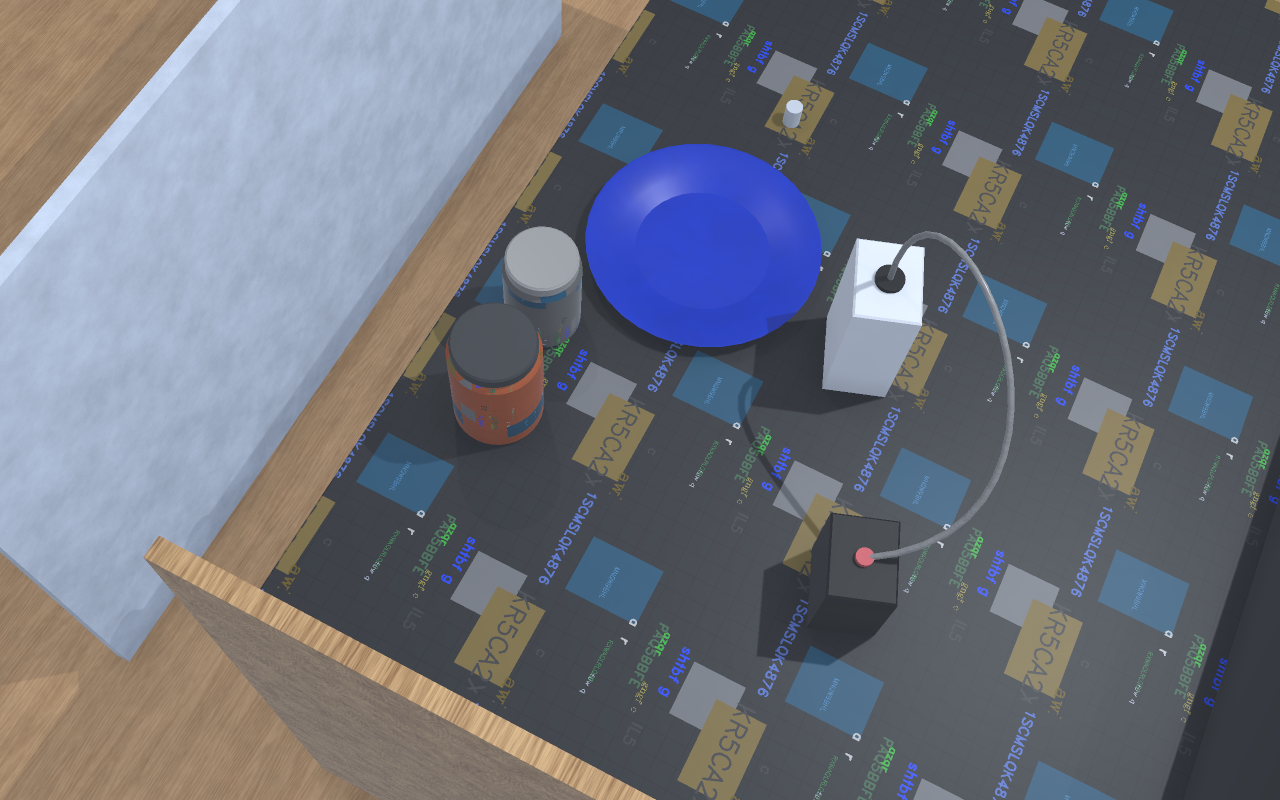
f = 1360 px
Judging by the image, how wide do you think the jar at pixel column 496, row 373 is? 0.08m
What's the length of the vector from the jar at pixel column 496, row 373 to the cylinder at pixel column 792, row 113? 0.51m
